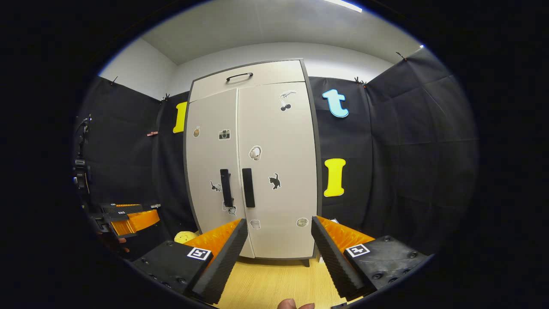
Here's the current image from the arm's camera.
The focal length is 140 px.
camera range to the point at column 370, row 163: 92.0 centimetres
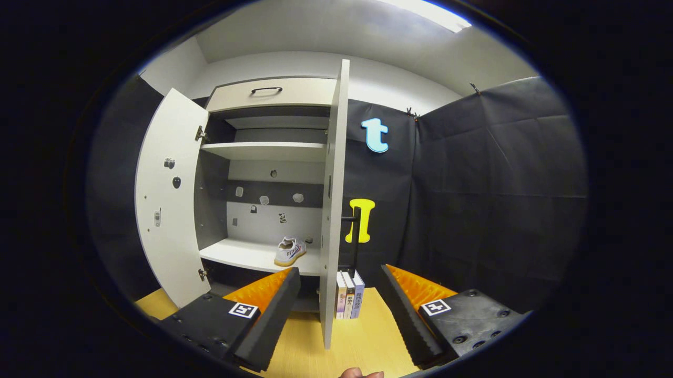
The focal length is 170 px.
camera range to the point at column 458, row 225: 69.4 centimetres
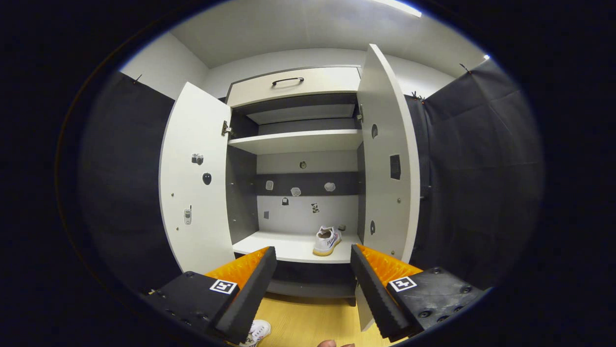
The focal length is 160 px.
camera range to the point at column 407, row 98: 96.2 centimetres
